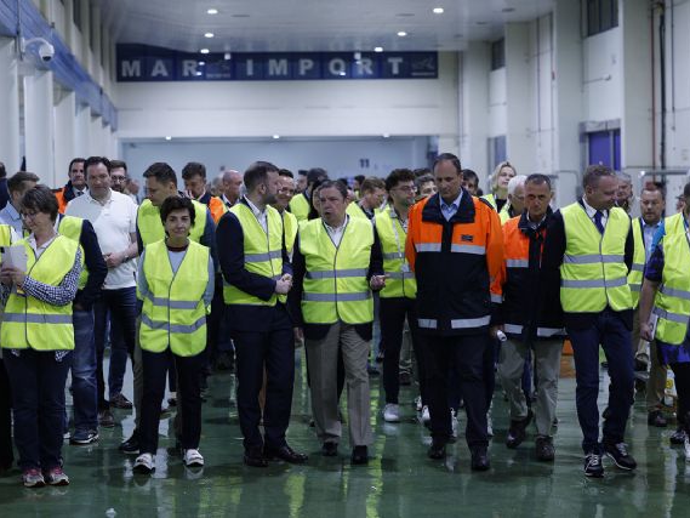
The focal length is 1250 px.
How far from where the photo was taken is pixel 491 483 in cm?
668

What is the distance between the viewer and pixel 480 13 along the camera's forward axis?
2540 cm

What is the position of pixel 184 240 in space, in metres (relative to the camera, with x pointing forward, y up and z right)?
(6.94, 0.10, -0.89)

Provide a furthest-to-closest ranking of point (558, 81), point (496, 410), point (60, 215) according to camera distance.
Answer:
point (558, 81) > point (496, 410) > point (60, 215)

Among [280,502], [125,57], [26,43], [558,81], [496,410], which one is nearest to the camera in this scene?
[280,502]

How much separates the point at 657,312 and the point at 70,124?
45.4ft

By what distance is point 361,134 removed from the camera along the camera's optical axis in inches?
1229

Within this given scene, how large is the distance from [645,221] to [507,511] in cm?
404

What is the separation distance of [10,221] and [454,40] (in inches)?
880

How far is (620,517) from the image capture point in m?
5.91

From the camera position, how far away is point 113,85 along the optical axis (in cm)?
3020

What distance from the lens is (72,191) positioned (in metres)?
9.57

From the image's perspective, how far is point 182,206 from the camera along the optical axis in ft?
22.5

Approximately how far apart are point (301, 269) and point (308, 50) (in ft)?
79.1

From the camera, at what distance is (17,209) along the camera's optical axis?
7.99 metres

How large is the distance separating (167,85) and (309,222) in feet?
79.6

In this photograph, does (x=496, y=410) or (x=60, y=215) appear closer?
(x=60, y=215)

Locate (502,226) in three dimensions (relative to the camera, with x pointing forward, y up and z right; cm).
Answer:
(767, 20, 97)

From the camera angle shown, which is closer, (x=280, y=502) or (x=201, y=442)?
(x=280, y=502)

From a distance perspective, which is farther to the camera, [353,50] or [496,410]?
[353,50]

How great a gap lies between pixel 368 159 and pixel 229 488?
87.5ft

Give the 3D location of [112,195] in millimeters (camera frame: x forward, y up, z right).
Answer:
(8354, 421, -1555)

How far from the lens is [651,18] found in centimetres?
1968
